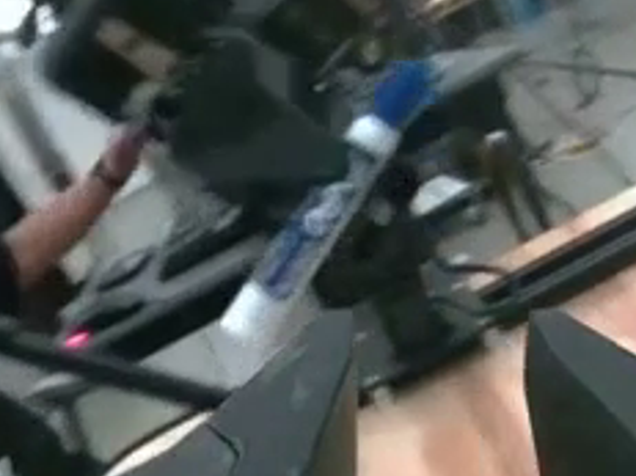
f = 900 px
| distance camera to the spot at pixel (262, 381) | 3.4 in. |
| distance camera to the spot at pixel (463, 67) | 50.4 in. |
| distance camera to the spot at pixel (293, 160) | 13.0 in. |
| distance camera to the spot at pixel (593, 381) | 3.3 in. |
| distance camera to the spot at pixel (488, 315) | 30.2 in. |
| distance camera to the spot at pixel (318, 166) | 12.8 in. |
